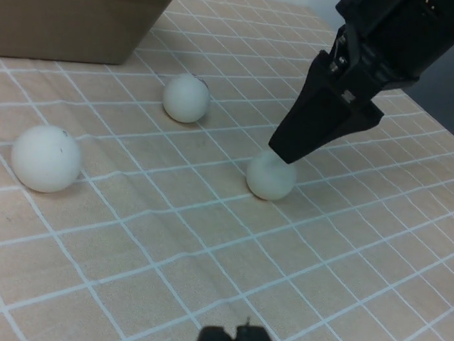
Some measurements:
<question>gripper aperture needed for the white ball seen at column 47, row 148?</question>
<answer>roughly 3.8 cm</answer>
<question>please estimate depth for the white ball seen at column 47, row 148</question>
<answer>That's 32.5 cm.</answer>
